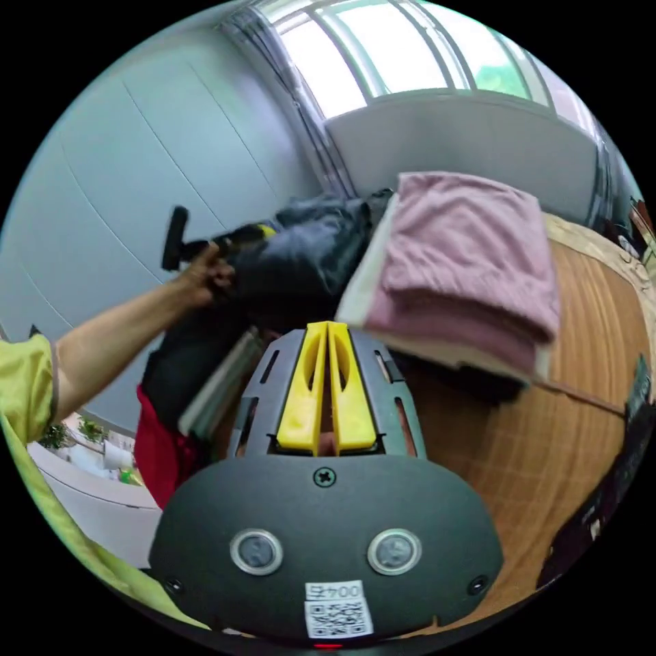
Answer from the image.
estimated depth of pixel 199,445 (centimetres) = 43.5
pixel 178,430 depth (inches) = 16.1
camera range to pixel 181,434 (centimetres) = 40.8
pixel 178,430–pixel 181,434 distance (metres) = 0.015
